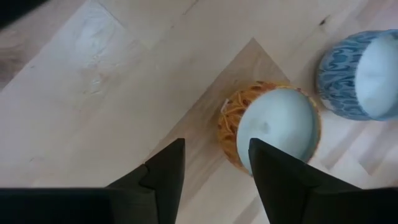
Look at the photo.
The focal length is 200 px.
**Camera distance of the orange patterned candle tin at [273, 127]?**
4.8 inches

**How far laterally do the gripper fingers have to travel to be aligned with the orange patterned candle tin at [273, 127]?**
1.3 inches to the right

